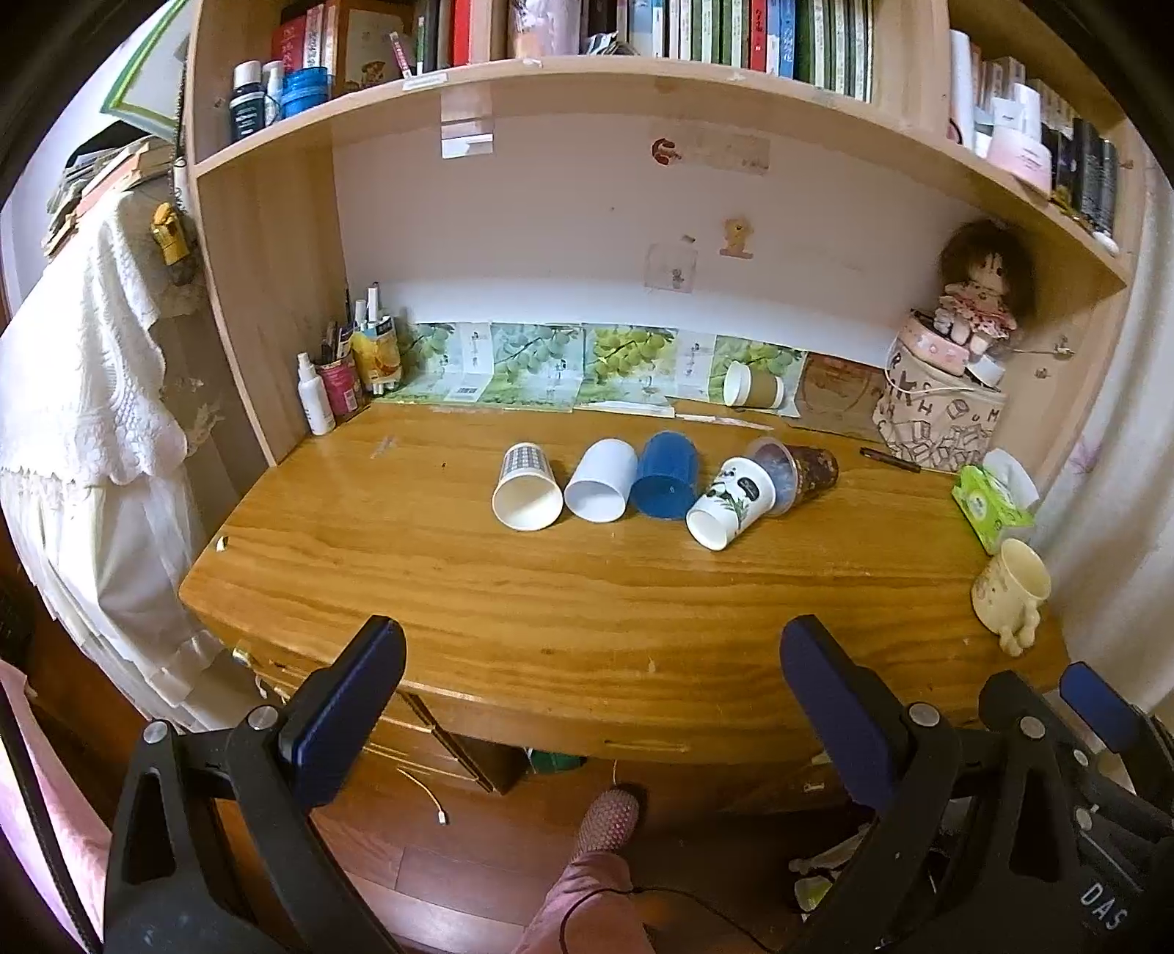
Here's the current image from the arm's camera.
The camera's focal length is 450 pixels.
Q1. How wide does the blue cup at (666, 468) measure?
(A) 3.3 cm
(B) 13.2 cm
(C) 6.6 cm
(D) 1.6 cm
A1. C

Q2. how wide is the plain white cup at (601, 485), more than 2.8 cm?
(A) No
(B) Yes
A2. B

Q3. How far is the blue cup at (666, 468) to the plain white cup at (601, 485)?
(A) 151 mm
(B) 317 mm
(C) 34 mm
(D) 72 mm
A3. D

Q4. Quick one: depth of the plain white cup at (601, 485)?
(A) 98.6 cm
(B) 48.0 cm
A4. B

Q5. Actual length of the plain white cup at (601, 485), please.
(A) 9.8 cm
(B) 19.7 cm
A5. A

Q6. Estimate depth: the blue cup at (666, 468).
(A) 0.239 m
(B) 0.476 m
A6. B

